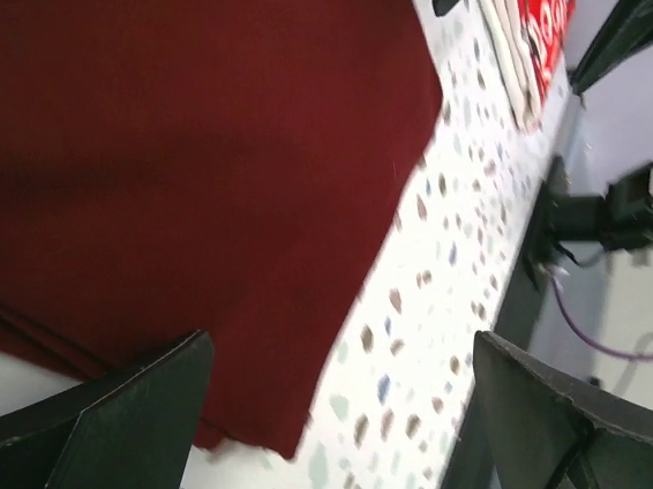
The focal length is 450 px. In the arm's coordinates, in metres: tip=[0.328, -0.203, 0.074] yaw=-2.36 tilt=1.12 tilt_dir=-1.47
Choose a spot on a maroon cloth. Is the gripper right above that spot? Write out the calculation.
Maroon cloth: pixel (204, 149)
Spot straight below the gripper: (230, 319)
Error right in the image ≈ -0.011 m
Error up in the image ≈ 0.067 m
Image right, in the arm's axes = (cos(yaw), sin(yaw)) = (cos(-2.36), sin(-2.36)) = (-0.710, -0.704)
Image up, in the arm's axes = (-sin(yaw), cos(yaw)) = (0.704, -0.710)
Move = error right × image right + error up × image up = -0.011 × (-0.710, -0.704) + 0.067 × (0.704, -0.710) = (0.055, -0.040) m
Goal = tip + move = (0.328, -0.203) + (0.055, -0.040) = (0.383, -0.243) m
Distance to move = √(0.055² + (-0.040)²) = 0.068 m
Lined up (within 0.02 m)? 0.068 ≥ 0.02, so no
